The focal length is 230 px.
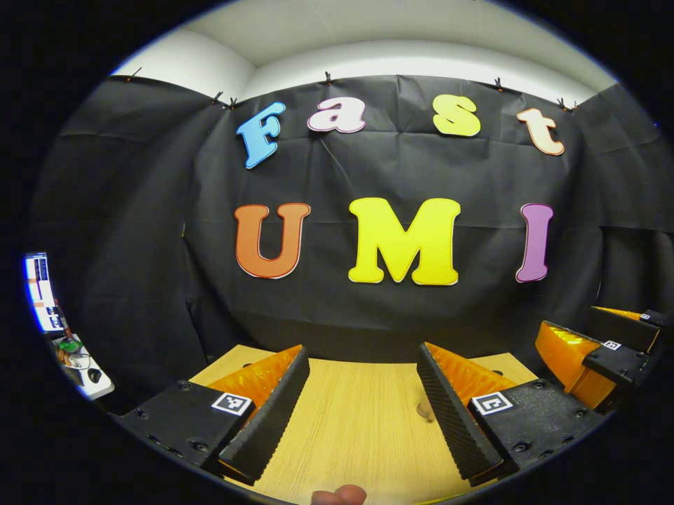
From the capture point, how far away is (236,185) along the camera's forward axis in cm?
61.5

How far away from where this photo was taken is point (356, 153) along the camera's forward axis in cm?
53.0

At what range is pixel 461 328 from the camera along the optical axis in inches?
20.91

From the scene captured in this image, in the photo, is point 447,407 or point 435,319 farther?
point 435,319

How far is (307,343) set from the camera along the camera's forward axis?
598 mm

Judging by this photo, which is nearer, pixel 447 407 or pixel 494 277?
pixel 447 407

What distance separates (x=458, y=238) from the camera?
513mm

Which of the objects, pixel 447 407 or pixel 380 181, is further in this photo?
pixel 380 181

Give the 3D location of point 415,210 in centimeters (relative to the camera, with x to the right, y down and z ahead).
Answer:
(19.6, -12.3, 53.1)

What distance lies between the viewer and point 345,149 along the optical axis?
535mm

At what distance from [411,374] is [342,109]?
2.956 ft

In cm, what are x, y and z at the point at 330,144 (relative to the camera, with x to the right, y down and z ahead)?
(-2.8, -33.2, 54.7)

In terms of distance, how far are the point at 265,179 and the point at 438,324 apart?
0.67 m

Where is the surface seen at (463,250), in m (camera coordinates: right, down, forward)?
(0.323, -0.007, 0.513)

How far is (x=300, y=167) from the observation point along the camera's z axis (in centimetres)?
57.4

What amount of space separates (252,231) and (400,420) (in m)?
0.66

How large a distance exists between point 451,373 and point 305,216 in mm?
544

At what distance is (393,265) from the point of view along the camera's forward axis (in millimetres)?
539

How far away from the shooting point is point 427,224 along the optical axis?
522 millimetres

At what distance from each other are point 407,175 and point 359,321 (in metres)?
0.46

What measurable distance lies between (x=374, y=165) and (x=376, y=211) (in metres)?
0.14
